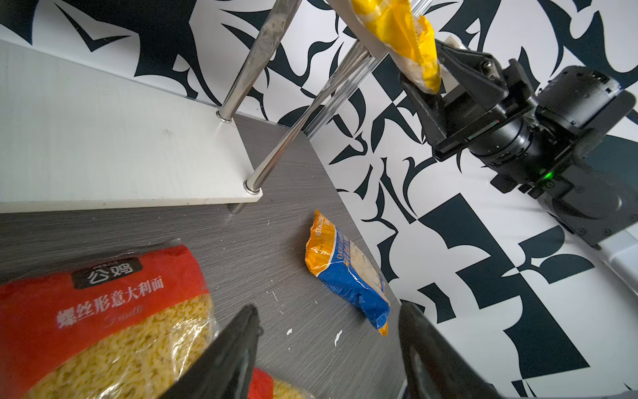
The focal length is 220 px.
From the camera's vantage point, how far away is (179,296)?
246 mm

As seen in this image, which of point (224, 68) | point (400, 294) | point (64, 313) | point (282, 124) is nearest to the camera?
point (64, 313)

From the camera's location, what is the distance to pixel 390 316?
23.15 inches

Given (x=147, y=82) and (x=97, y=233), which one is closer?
(x=97, y=233)

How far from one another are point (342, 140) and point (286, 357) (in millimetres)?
665

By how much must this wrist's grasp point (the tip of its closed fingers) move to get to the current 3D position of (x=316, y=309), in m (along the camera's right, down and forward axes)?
(-0.016, 0.162, 0.336)

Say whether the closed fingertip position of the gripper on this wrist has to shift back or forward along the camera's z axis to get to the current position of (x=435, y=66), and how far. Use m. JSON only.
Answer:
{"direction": "forward", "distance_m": 0.105}

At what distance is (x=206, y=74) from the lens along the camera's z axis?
1.723 feet

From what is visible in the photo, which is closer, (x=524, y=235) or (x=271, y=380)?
(x=271, y=380)

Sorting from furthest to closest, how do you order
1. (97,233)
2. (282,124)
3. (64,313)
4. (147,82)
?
1. (282,124)
2. (147,82)
3. (97,233)
4. (64,313)

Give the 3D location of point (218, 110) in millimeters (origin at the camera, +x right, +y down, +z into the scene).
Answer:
(-211, -151, 443)

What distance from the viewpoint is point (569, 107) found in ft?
0.738

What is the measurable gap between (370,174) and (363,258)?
0.319 metres

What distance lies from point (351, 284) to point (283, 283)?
0.446 feet

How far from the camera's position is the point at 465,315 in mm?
623

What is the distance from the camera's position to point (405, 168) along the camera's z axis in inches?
27.80

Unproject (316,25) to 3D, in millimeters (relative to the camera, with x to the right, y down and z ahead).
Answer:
(-22, -405, 578)

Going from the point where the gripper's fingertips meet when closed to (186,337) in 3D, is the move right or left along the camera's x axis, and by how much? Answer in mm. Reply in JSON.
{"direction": "left", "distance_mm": 144}

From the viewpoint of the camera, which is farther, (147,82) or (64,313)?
(147,82)

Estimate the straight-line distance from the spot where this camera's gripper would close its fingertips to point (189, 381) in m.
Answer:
0.052

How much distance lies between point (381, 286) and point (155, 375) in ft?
1.459

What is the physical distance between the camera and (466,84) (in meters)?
0.199

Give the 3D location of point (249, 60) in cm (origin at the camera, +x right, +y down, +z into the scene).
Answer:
(-12.9, -21.2, 38.1)

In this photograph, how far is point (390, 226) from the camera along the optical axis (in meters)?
0.738

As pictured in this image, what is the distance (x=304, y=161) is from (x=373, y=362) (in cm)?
53.1

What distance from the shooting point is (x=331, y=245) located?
45.8cm

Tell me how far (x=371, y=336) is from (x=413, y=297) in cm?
27.3
